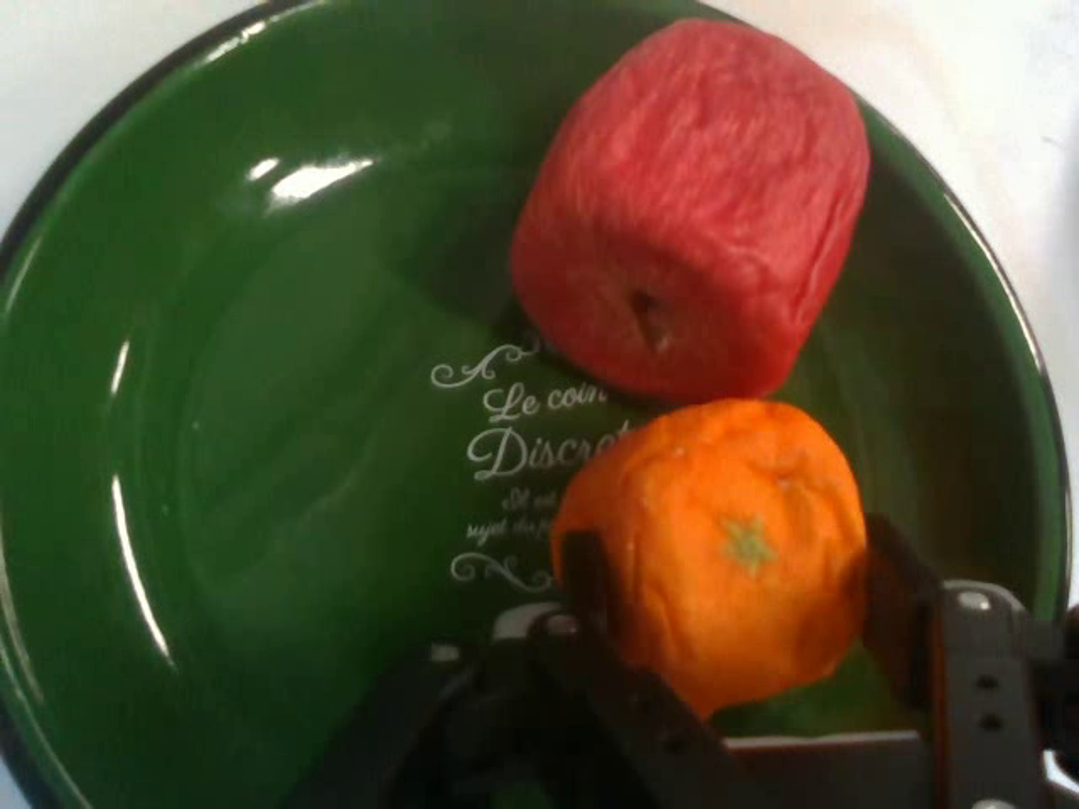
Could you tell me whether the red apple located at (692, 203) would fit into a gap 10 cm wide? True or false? true
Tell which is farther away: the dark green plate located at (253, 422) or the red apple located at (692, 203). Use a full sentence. Out of the dark green plate located at (253, 422) and the red apple located at (692, 203), the one further from the camera is the dark green plate.
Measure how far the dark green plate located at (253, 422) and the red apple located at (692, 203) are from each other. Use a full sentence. Measured in 3D, the distance from the dark green plate located at (253, 422) to the red apple located at (692, 203) is 4.2 in.
